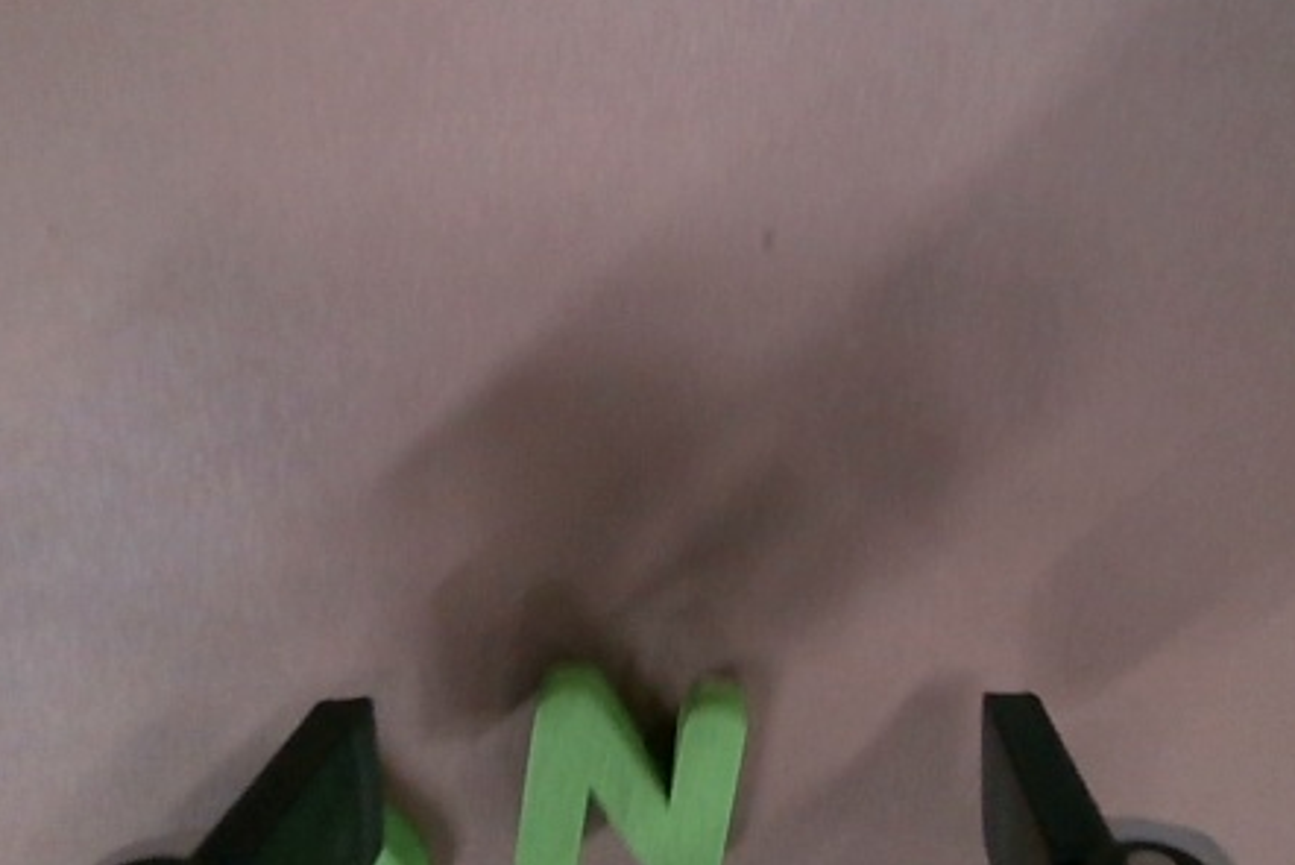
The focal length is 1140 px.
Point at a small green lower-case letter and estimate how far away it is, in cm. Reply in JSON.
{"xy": [587, 755], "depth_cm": 15.8}
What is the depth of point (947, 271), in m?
0.155
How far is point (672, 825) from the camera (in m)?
0.161
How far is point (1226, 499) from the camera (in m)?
0.162
